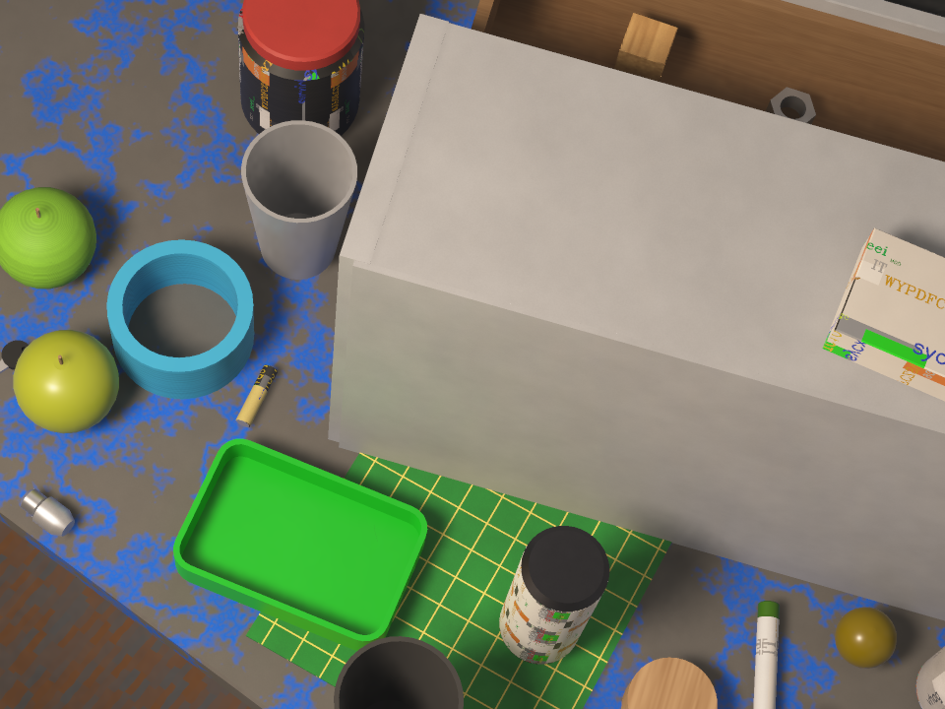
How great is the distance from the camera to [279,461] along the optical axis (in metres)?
1.28

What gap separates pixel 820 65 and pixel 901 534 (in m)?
0.30

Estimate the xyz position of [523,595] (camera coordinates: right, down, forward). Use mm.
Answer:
(30, 144, 1161)

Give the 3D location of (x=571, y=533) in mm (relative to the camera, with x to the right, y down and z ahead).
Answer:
(59, 106, 1158)

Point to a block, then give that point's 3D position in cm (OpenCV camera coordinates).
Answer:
(646, 47), at (10.6, -18.8, 118.9)

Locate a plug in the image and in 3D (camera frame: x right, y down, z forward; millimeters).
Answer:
(47,513), at (-274, 103, 1254)

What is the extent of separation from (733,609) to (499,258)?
0.36 metres

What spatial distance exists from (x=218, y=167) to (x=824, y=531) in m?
0.50

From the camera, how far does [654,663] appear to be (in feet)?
4.09

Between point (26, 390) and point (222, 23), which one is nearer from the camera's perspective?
point (26, 390)

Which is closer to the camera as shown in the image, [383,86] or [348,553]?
[348,553]

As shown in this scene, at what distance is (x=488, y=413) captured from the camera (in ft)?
3.89

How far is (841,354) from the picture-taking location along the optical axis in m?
1.05

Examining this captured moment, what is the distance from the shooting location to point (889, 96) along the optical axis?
4.021 ft

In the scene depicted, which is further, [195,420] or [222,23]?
[222,23]

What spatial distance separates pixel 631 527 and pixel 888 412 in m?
0.29

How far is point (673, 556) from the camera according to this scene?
1.30m

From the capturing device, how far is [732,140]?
3.620 feet

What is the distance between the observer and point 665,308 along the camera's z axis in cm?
105.8
